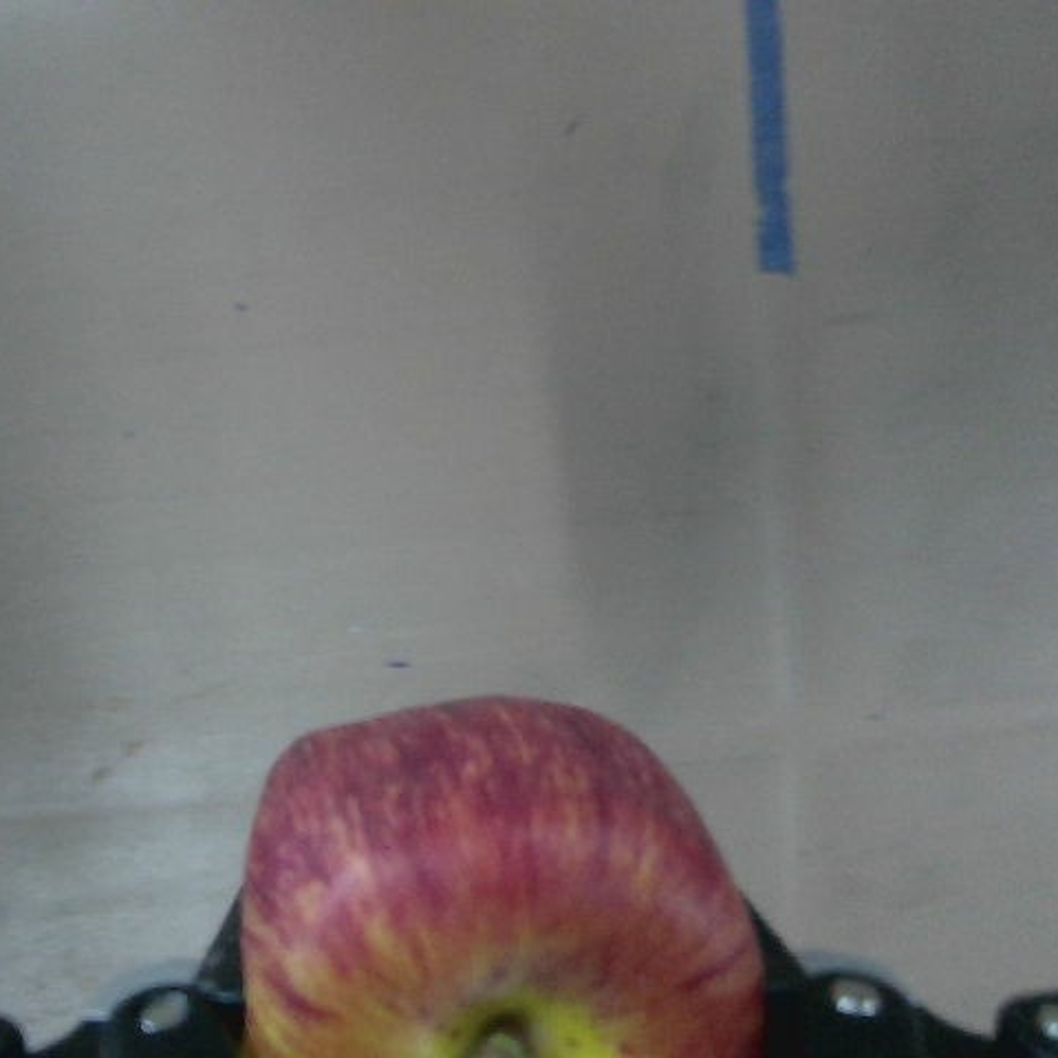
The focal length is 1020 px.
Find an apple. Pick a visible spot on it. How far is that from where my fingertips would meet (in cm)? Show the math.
Where the fingertips would meet: pixel (481, 905), depth ≈ 16.0 cm
Apple: pixel (483, 876), depth ≈ 10.3 cm
Forward = object depth - fingertip depth = 10.3 - 16.0 = -5.7 cm
Right of the fingertips ≈ -0.4 cm
Down from the fingertips ≈ -2.4 cm
Distance = sqrt(forward^2 + right^2 + down^2) = sqrt((-5.7)^2 + (-0.4)^2 + (-2.4)^2) = 6.2 cm
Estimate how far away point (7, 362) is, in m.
0.29
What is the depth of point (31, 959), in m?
0.30
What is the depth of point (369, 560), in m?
0.29
